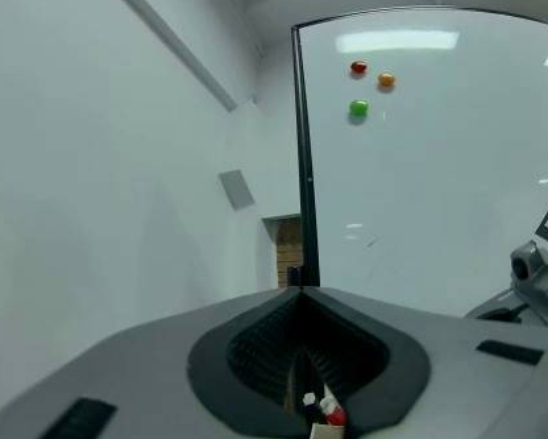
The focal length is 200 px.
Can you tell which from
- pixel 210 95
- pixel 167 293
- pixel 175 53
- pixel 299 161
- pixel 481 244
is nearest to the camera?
pixel 481 244

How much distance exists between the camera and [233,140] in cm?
111.6

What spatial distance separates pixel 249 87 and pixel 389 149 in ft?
4.685

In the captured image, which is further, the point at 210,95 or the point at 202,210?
the point at 210,95

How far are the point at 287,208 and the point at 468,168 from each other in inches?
35.41

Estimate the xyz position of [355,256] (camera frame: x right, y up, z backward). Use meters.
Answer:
(0.095, -0.046, -0.223)

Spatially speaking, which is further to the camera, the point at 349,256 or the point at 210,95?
the point at 210,95

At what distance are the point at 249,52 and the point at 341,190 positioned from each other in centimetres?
174.2

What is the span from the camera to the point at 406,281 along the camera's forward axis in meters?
0.193

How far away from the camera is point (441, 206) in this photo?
0.619 feet

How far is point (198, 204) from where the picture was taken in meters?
0.899

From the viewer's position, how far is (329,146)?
0.263 metres

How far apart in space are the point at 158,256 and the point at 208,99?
864mm

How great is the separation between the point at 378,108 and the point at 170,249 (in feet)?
2.623

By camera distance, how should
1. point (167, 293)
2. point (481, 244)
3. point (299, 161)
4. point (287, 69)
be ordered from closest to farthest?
1. point (481, 244)
2. point (299, 161)
3. point (167, 293)
4. point (287, 69)

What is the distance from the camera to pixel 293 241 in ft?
3.738

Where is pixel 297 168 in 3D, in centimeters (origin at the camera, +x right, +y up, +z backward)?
(12.7, 28.9, -108.3)

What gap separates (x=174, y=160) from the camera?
79.2cm

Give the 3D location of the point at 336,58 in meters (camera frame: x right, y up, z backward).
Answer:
(0.114, 0.309, -0.295)

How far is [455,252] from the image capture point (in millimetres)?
174

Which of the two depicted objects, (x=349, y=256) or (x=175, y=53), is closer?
(x=349, y=256)

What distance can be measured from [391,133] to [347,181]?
0.319 feet

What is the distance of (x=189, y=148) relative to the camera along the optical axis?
34.21 inches
